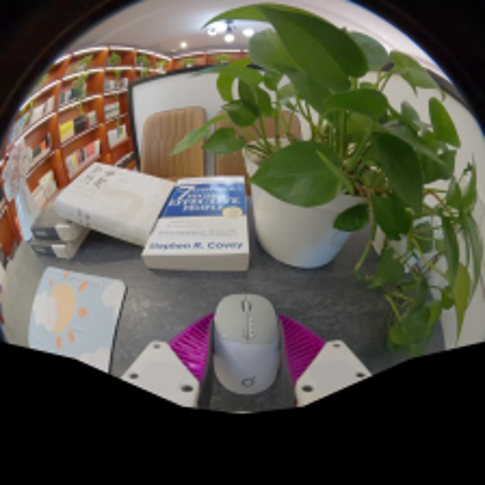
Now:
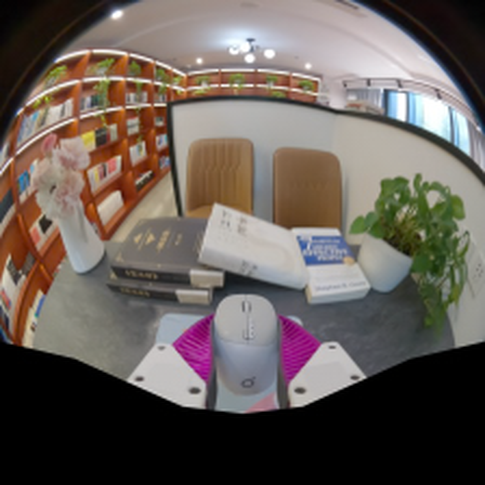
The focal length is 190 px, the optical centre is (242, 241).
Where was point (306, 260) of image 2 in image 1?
[166, 211]
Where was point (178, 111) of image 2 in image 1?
[138, 90]
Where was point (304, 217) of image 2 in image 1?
hidden
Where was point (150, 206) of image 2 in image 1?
hidden
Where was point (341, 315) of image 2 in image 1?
[188, 291]
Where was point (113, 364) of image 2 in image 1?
[22, 307]
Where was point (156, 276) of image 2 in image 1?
[45, 233]
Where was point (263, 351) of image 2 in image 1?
moved
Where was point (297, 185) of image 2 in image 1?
hidden
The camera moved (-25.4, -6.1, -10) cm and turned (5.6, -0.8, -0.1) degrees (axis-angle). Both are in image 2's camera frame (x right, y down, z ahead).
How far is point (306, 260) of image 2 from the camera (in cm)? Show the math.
Match in image 1: (166, 211)
Lens distortion: too large to triangulate
Depth ~ 38.8 cm
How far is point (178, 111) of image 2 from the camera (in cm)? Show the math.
Match in image 1: (138, 90)
Lens distortion: too large to triangulate
Depth ~ 97.6 cm
